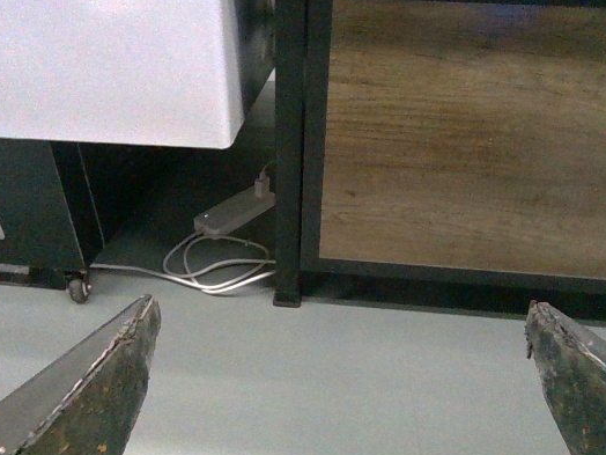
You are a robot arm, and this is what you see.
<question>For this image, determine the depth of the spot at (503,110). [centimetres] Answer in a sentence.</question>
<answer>The range from the camera to the spot at (503,110) is 62.3 centimetres.</answer>
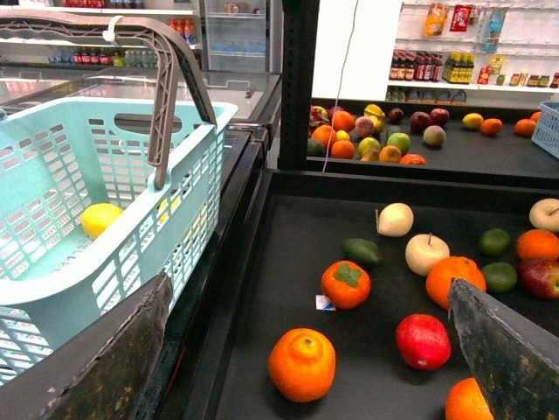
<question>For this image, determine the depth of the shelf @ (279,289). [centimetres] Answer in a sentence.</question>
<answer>The range from the camera to the shelf @ (279,289) is 66.4 centimetres.</answer>
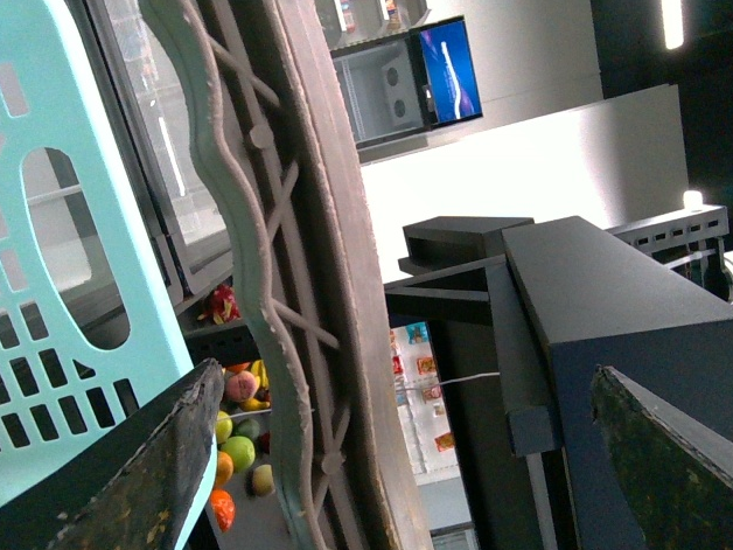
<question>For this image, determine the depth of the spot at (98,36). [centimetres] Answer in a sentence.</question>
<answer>The range from the camera to the spot at (98,36) is 68.6 centimetres.</answer>
